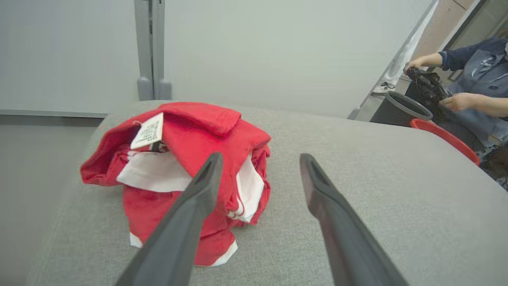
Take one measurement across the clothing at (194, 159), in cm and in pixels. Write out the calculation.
Real size ≈ 17.3 cm
Edges: (131, 244), (231, 110)
Size in the image = √((231 - 131)² + (244 - 110)²) = 167 px
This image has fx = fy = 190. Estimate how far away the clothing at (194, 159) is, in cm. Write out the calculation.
Distance = focal length × real size / size in the image = 190 × 17.3 / 167 = 19.7 cm
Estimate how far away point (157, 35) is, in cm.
58.2
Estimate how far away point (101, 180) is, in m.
0.194
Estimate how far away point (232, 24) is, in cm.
61.1
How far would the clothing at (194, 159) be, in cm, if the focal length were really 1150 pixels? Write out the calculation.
Distance = focal length × real size / size in the image = 1150 × 17.3 / 167 = 119.1 cm
